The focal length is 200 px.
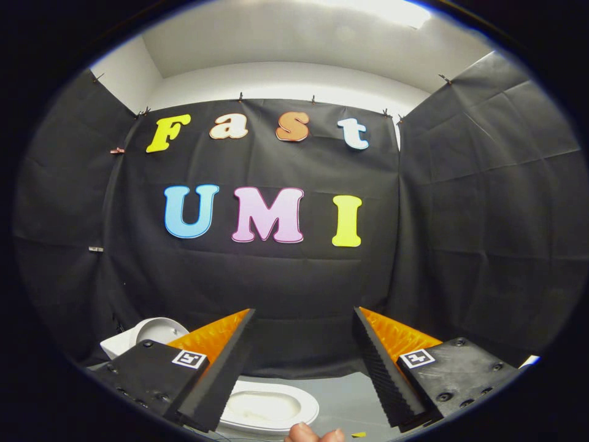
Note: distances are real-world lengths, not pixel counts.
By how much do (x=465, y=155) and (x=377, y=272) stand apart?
81.9 centimetres

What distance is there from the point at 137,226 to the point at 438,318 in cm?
164.1

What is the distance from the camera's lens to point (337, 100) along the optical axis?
118.5 cm

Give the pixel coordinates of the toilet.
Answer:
[269, 410]

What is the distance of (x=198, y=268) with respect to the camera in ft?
2.93

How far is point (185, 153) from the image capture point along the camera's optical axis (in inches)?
39.96

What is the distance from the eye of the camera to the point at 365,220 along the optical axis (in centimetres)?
101.8

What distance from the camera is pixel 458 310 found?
0.53 meters

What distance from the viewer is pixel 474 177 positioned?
1.832ft

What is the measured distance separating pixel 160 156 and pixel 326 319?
1456mm

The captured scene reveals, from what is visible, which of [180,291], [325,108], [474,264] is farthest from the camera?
[325,108]

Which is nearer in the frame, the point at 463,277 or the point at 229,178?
the point at 463,277

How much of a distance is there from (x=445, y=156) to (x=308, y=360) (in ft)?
4.76

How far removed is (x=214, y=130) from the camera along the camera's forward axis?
1066mm

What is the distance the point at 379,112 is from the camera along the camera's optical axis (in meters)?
1.19

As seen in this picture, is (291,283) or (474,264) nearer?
(474,264)

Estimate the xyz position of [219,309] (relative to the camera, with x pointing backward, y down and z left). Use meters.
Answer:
(-0.870, 0.503, 0.383)

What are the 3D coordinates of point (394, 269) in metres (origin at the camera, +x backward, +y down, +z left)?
(-0.982, 0.303, -0.552)
